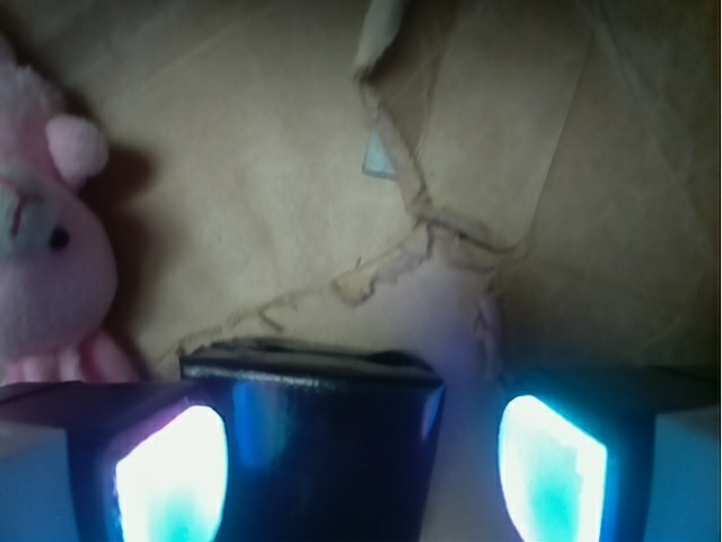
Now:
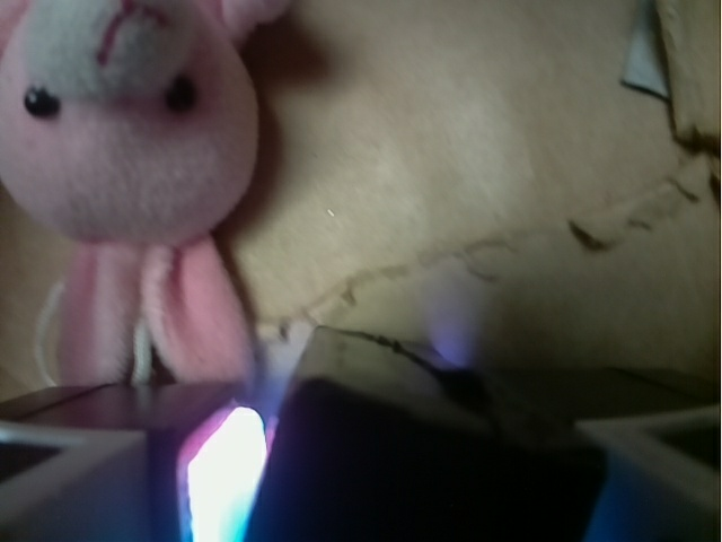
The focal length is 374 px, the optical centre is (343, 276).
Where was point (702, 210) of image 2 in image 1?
[434, 264]
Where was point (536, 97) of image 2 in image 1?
[298, 190]
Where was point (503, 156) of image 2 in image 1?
[278, 238]
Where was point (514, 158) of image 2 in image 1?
[286, 239]
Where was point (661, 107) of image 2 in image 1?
[396, 186]
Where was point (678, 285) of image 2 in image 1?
[420, 323]
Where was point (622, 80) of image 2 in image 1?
[364, 169]
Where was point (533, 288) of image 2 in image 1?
[310, 335]
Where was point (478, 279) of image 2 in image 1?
[270, 332]
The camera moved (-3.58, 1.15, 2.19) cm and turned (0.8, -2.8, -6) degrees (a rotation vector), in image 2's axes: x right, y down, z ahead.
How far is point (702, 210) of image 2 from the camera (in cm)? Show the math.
In image 1: (434, 264)
Lens distortion: too large to triangulate
Depth ≈ 5.5 cm
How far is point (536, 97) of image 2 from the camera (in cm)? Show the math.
In image 1: (298, 190)
Lens distortion: too large to triangulate
Depth ≈ 5.9 cm
